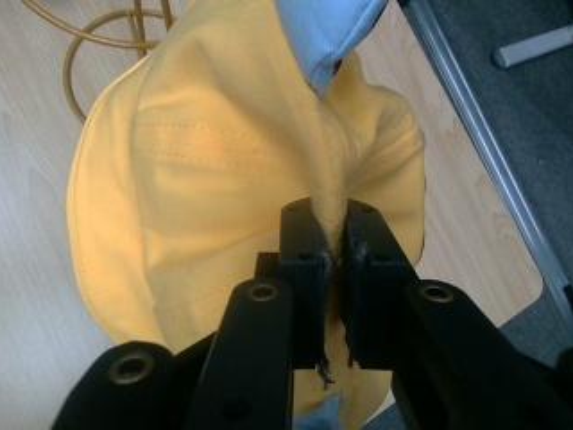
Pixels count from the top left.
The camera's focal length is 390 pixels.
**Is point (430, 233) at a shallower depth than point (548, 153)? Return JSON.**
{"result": true}

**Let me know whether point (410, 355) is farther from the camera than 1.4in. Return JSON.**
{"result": true}

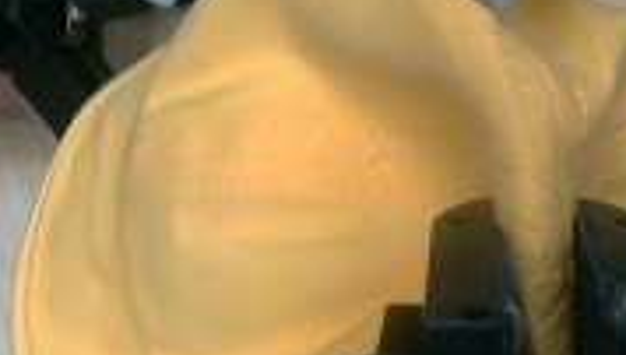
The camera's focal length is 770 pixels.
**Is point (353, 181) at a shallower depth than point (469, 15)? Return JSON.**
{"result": false}

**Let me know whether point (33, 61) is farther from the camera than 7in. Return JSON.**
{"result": true}

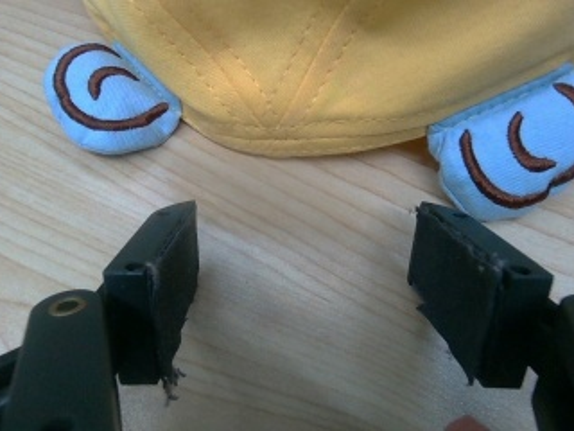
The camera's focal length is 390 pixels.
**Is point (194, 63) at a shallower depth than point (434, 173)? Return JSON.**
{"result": true}

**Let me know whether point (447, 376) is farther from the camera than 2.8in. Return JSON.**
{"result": true}

